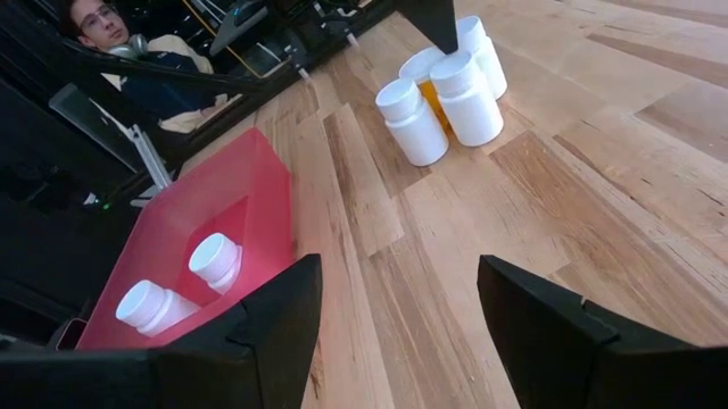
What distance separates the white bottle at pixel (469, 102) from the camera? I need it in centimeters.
28.7
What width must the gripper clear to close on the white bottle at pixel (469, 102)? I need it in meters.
0.038
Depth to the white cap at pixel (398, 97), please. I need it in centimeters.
29.3
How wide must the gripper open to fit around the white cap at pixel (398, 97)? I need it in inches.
1.4
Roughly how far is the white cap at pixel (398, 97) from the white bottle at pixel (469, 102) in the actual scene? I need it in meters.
0.055
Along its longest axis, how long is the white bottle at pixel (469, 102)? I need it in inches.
3.0
